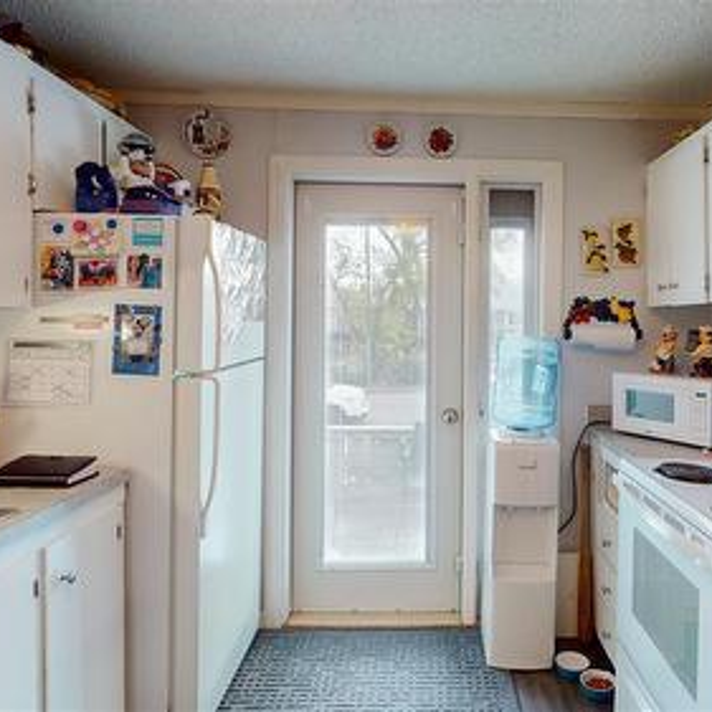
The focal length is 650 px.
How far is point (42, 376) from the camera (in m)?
1.999
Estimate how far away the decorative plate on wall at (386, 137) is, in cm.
284.0
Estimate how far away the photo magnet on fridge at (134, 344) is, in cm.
197.9
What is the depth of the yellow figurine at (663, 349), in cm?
263.5
